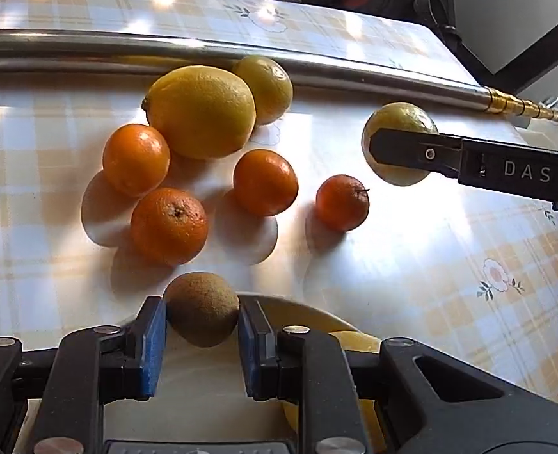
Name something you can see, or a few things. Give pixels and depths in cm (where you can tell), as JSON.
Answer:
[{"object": "long metal rod", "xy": [80, 50], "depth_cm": 26.4}, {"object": "pale plate", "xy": [304, 312], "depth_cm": 22.3}, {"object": "yellow fruit", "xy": [361, 341]}, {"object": "brown kiwi", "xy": [201, 306], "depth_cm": 14.5}]

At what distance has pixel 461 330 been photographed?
30.8 centimetres

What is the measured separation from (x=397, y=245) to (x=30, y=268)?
23.3 cm

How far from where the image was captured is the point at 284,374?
0.353 feet

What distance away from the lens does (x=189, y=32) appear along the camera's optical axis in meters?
0.369

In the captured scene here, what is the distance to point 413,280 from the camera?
31.4 centimetres

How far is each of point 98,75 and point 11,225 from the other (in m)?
0.131

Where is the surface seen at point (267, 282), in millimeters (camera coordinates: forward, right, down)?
(260, -6, 30)

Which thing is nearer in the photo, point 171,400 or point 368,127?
point 171,400

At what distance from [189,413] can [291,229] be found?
13.3 centimetres

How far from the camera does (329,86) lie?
0.389 metres

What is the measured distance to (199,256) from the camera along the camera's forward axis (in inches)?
9.85

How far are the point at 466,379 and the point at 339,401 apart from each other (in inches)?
1.00

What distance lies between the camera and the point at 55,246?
0.698ft

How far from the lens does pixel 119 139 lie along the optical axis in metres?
0.230

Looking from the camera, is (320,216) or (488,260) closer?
(320,216)

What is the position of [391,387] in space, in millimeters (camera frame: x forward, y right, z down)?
(92, 24, 32)

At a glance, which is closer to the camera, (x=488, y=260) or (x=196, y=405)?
(x=196, y=405)
